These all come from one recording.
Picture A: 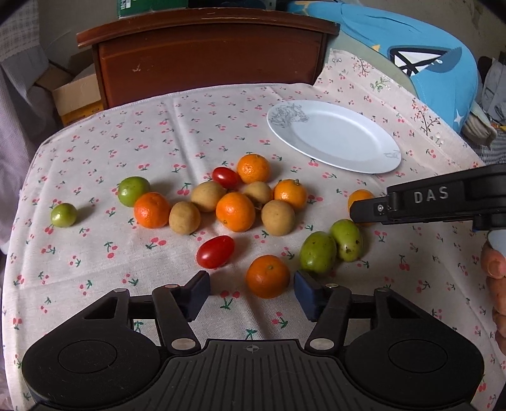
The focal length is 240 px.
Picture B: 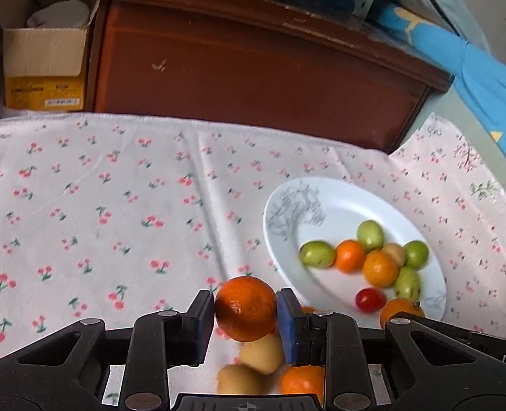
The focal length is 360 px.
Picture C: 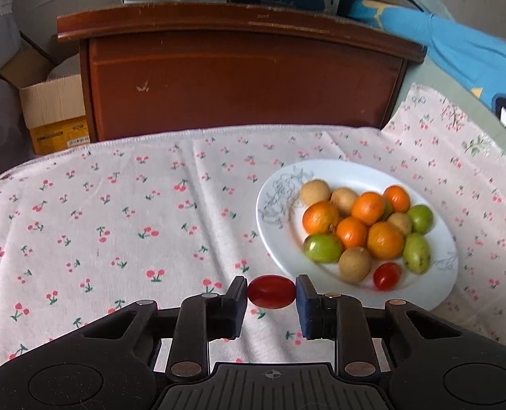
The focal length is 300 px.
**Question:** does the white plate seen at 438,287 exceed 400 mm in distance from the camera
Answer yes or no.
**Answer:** no

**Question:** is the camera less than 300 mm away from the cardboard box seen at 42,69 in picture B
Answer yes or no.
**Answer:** no

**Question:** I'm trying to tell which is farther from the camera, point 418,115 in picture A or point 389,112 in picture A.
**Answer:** point 389,112 in picture A

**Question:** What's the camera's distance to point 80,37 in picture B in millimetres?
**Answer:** 405 mm

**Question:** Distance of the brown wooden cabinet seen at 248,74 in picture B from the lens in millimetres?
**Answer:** 388 mm

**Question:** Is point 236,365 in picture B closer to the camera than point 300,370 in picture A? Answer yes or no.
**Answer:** no

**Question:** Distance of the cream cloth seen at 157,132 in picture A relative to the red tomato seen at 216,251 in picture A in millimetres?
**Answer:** 222 mm

